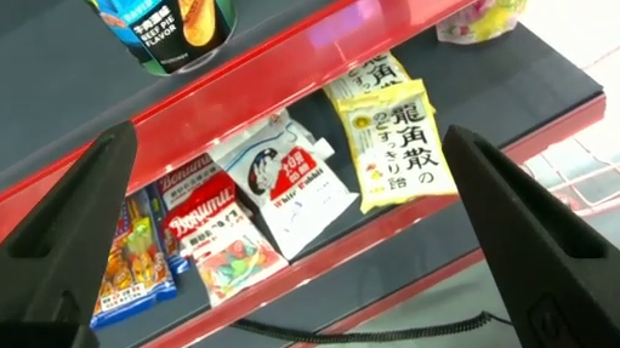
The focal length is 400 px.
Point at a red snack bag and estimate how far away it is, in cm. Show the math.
Location: (237, 258)
Edge pixels: (190, 195), (251, 286)
Span in pixels = sqrt((251 - 190)^2 + (286 - 195)^2) = 110 px
True span: about 16.4 cm
Distance = focal length * true span / span in pixels = 400 * 16.4 / 110 = 59.6 cm
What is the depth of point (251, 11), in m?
0.224
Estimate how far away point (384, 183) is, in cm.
56.9
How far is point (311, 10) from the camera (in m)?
0.217
